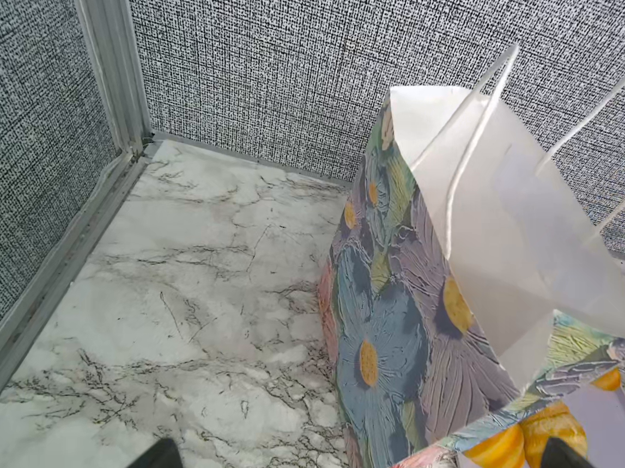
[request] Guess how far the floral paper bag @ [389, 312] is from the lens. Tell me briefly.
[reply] From the viewpoint of this photo, the floral paper bag @ [389, 312] is 0.262 m away.
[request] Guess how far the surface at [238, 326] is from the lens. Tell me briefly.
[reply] From the viewpoint of this photo, the surface at [238, 326] is 0.425 m away.
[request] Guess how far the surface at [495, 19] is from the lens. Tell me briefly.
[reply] From the viewpoint of this photo, the surface at [495, 19] is 0.437 m away.
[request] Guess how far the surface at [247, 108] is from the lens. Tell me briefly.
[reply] From the viewpoint of this photo, the surface at [247, 108] is 0.576 m away.
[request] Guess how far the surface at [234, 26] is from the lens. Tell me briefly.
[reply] From the viewpoint of this photo, the surface at [234, 26] is 0.500 m away.
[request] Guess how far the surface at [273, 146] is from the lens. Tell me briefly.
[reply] From the viewpoint of this photo, the surface at [273, 146] is 0.612 m away.
